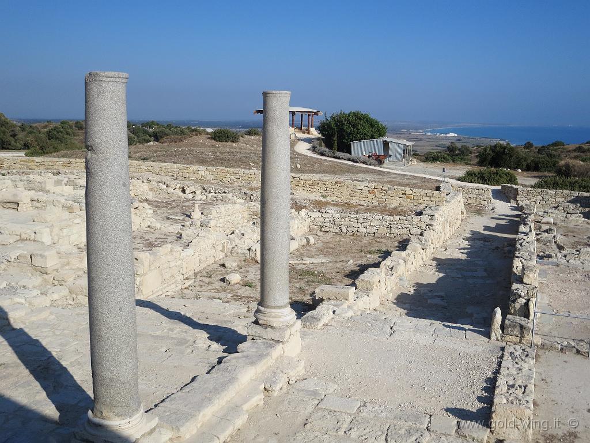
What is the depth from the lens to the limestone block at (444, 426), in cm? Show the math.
Edges: (430, 422), (456, 428)
Actual span parallel to the image plane: about 25.6 cm
Span in the image = sqrt((456 - 430)^2 + (428 - 422)^2) = 27 px
Focal length: about 530 px
Depth = focal length * actual span / span in the image = 530 * 25.6 / 27 = 502.5 cm
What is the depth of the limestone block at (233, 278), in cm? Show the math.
Edges: (223, 278), (241, 278)
Actual span parallel to the image plane: about 36.6 cm
Span in the image = 241 - 223 = 18 px
Depth = focal length * actual span / span in the image = 530 * 36.6 / 18 = 1077.7 cm
